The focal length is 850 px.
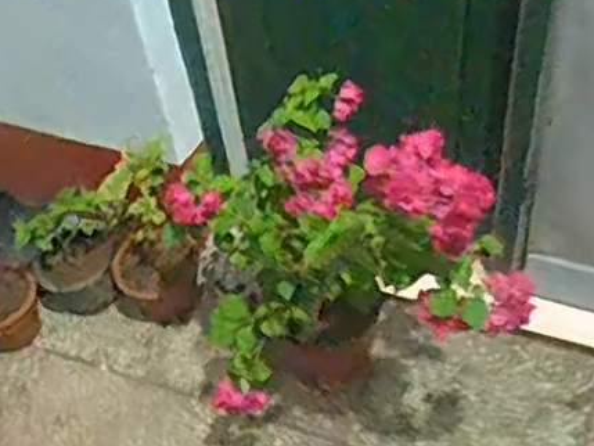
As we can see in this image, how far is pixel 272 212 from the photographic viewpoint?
1.199 meters

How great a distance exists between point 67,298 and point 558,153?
0.994 m

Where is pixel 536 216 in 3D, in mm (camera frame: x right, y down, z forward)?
(437, -11, 1527)

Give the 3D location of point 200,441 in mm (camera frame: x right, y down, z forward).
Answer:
(-176, 399, 1548)

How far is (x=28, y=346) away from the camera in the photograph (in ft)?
5.641

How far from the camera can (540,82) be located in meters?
1.334

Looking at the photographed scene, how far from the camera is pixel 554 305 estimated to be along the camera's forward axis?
5.312ft

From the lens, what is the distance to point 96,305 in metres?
1.745

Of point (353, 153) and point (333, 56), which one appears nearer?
point (353, 153)

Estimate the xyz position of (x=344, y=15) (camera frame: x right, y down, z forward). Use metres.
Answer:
(0.083, -0.357, 1.480)

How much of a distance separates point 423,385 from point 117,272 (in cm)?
64.1

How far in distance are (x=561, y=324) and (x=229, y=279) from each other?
654 millimetres

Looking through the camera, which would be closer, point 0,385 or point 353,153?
point 353,153

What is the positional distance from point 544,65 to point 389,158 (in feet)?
1.707

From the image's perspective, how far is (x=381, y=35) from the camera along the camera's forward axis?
4.841 feet

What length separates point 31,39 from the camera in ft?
5.148

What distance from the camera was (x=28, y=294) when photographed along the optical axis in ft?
5.677

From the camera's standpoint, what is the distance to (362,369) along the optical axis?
5.266 feet

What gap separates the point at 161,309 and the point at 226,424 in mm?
298

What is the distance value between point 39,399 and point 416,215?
1043 millimetres
